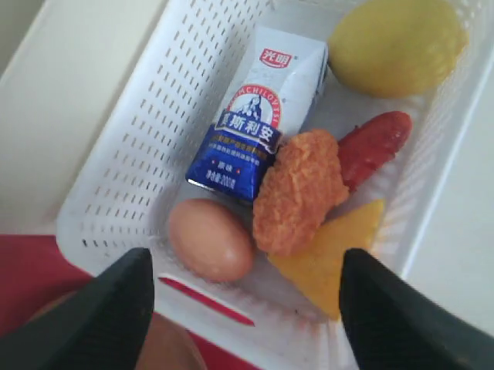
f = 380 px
1. Is the arm lined up on the egg, give or take 3 cm?
A) Yes B) No
B) No
2. Project the fingertip-to-egg vector onto the approach axis: how long is it?
A) 2 cm B) 8 cm C) 4 cm D) 1 cm
B) 8 cm
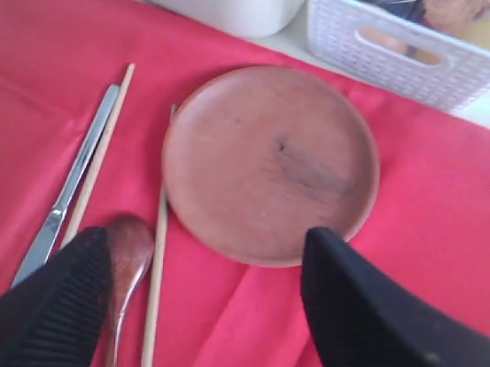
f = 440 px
3. Project the fingertip-to-red cloth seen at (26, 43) vector onto the approach axis: how long is it?
A) 15 cm B) 97 cm C) 28 cm D) 52 cm
C) 28 cm
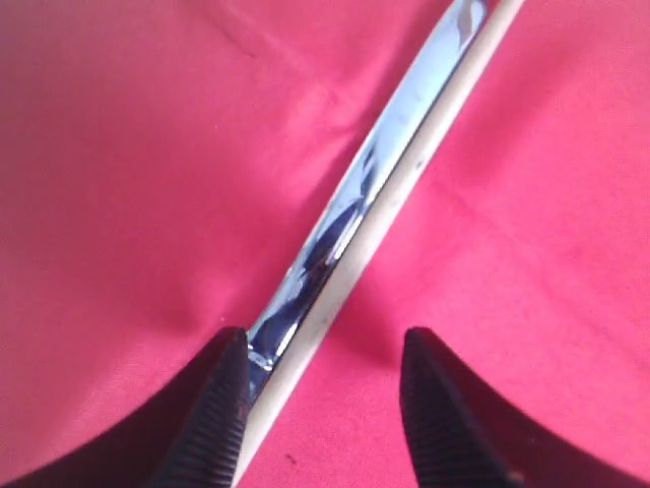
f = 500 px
4. Project the fingertip-to-red cloth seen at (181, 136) vector onto the approach axis: how long is it in centimetres? A rough figure will do.
4 cm
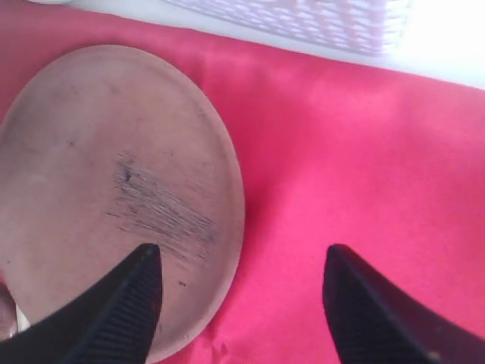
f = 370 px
5. Project the fingertip-to-red cloth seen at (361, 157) vector onto the approach axis: how long is it?
A) 3 cm B) 7 cm C) 15 cm D) 32 cm
A) 3 cm
